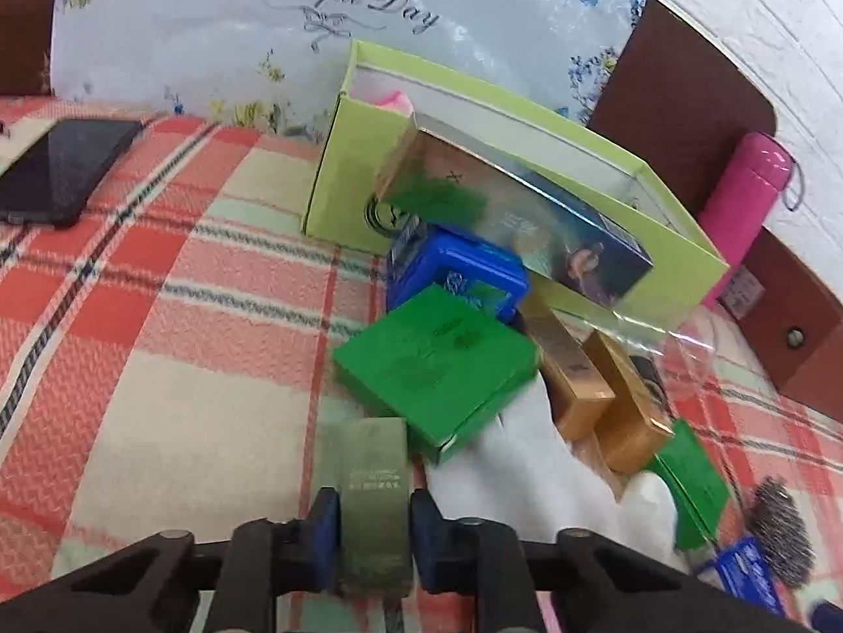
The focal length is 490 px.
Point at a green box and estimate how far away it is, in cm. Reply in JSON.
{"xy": [436, 363], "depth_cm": 18.6}
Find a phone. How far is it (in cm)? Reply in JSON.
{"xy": [49, 184], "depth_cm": 21.6}
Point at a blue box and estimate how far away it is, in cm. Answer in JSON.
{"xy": [483, 275], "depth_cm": 21.0}
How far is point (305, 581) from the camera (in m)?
0.09
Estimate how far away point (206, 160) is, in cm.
28.6
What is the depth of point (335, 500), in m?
0.13
